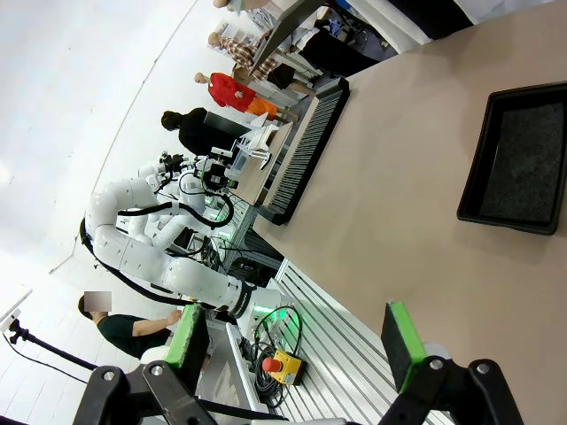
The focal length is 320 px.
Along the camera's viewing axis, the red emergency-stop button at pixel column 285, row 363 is 0.78 m out.
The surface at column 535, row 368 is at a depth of 0.21 m.
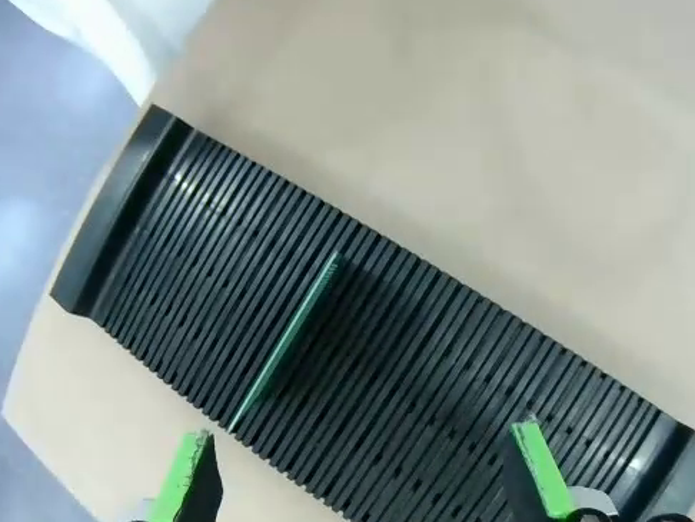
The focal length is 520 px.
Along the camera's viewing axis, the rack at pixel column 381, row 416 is 0.33 m out.
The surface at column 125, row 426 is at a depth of 0.39 m.
